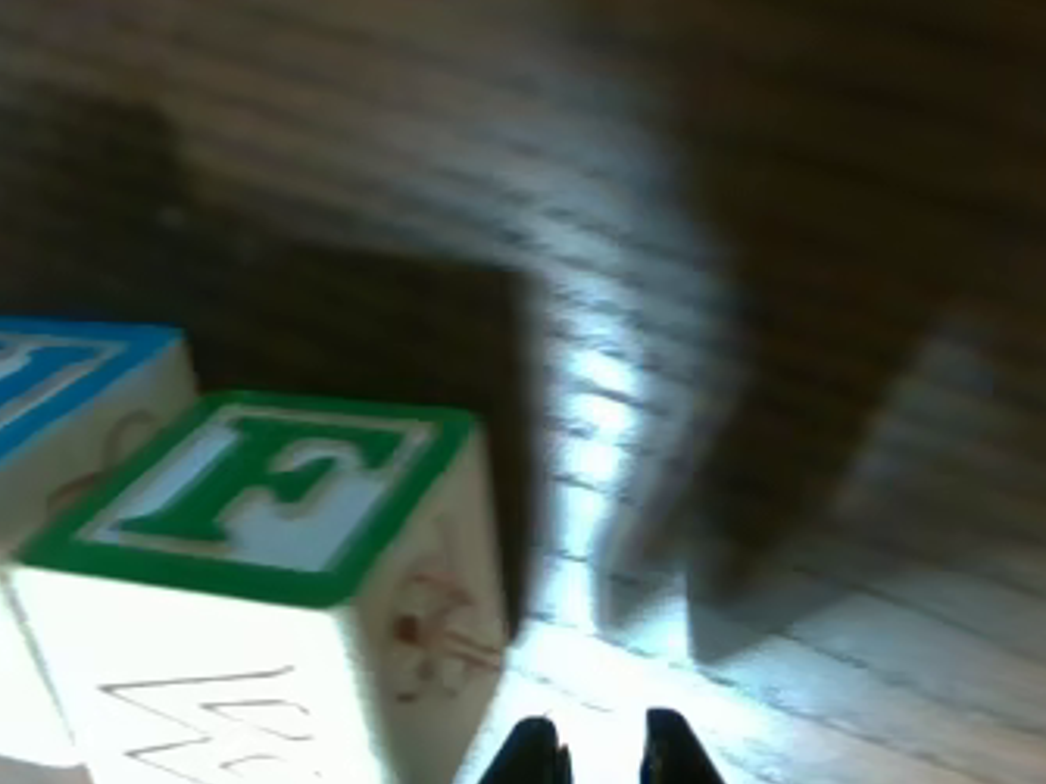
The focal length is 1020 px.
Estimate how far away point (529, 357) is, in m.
0.091
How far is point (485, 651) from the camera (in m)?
0.099
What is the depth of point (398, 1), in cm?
7.8
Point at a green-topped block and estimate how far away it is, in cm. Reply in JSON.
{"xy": [263, 588], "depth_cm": 7.6}
